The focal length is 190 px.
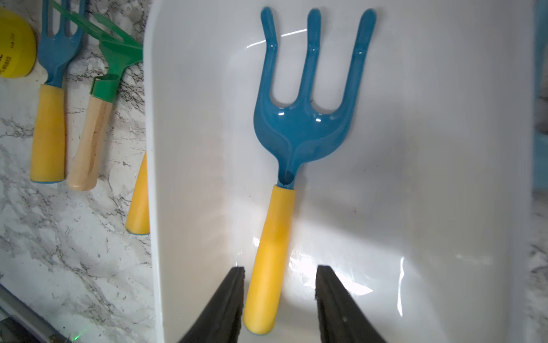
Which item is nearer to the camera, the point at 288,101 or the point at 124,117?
the point at 288,101

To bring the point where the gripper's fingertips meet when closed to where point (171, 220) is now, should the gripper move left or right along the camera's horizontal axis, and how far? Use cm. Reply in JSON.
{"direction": "left", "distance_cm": 6.3}

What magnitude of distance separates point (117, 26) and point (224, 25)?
0.131 meters

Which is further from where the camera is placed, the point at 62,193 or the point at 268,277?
the point at 62,193

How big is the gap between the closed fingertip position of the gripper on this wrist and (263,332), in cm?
5.9

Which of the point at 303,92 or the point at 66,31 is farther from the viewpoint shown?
the point at 66,31

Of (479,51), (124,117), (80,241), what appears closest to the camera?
(479,51)

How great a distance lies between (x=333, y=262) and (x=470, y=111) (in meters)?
0.124

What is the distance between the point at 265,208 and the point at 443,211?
120mm

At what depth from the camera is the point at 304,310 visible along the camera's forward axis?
5.83 inches

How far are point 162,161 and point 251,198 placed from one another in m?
0.072

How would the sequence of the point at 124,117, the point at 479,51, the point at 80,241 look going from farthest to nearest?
the point at 80,241 → the point at 124,117 → the point at 479,51

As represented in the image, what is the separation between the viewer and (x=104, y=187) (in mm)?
204

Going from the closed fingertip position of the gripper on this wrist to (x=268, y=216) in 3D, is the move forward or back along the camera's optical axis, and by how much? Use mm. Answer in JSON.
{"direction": "forward", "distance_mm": 31}

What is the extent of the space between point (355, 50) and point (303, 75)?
1.41 inches

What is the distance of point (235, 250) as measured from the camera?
165 millimetres

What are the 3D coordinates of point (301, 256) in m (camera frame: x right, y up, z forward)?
(0.021, -0.061, 0.147)

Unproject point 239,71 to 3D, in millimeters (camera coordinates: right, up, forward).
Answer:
(-28, 72, 149)

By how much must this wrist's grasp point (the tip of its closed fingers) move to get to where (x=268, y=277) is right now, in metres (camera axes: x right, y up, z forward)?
(-0.005, -0.013, 0.028)

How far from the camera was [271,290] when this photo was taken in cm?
12.3

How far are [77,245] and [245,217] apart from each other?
21.7cm

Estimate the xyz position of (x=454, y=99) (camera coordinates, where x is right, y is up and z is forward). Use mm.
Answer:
(110, 40, 117)

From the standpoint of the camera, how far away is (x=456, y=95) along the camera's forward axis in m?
0.116

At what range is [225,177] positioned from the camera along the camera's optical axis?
16.2cm

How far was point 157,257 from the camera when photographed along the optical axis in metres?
0.108

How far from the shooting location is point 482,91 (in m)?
0.113

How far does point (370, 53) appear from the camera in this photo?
4.96 inches
